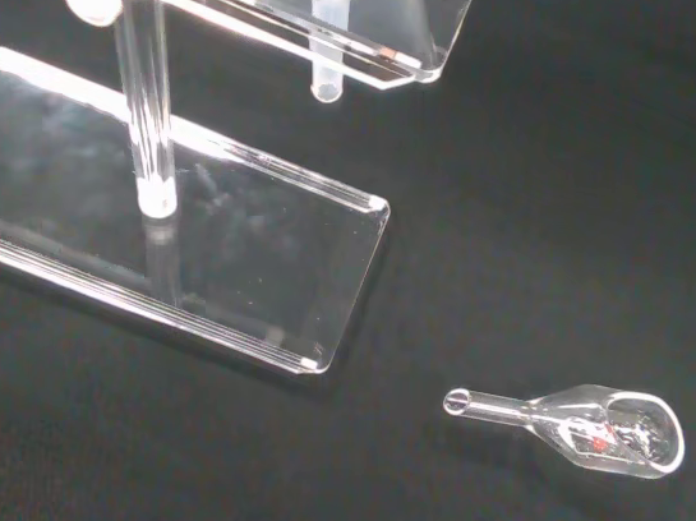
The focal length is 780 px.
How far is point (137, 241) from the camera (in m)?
0.35
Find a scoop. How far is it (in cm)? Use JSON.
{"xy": [594, 429], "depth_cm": 34.3}
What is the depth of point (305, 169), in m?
0.39
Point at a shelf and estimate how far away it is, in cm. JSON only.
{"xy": [409, 38], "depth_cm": 19.2}
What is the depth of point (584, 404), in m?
0.34
